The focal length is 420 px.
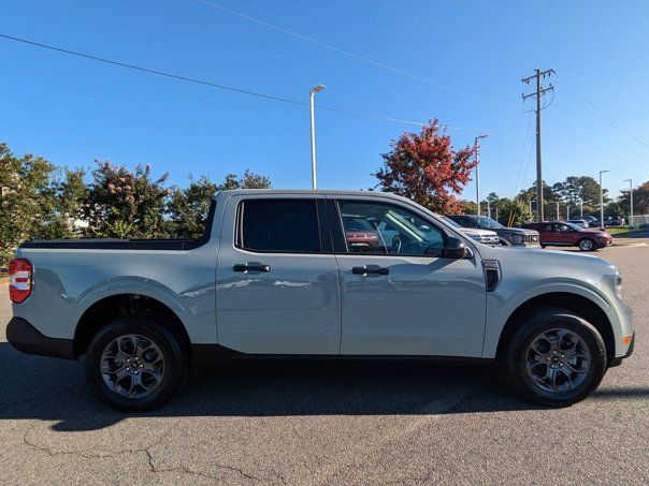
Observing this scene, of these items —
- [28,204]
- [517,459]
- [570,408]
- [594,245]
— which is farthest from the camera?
[594,245]

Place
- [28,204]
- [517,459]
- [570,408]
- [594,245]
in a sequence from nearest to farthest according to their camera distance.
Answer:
1. [517,459]
2. [570,408]
3. [28,204]
4. [594,245]

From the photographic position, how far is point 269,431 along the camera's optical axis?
124 inches

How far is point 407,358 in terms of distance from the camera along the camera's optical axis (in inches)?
137

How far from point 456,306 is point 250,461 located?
6.28 feet

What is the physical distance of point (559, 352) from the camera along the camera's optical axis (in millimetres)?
3490

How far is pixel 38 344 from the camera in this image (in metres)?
3.55

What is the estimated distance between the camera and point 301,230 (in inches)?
144

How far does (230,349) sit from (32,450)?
1.48 metres

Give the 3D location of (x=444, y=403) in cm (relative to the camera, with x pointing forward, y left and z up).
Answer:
(355, -101, -136)

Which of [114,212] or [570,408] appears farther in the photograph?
[114,212]

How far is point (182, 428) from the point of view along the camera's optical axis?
3227 millimetres

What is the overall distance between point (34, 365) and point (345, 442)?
3.83 metres

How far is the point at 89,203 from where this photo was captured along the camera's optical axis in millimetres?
14656

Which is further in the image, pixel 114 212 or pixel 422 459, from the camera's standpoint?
pixel 114 212

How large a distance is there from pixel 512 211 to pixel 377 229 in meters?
34.5

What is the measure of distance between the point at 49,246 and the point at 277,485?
9.06 feet

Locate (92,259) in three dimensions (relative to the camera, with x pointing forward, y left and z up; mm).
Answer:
(3523, 1931, -134)

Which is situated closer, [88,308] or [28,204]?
[88,308]

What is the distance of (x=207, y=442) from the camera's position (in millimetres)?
3013

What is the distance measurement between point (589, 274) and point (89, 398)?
4.46m

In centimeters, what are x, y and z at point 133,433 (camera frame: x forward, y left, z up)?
(317, 143, -143)

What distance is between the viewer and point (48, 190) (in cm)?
1345
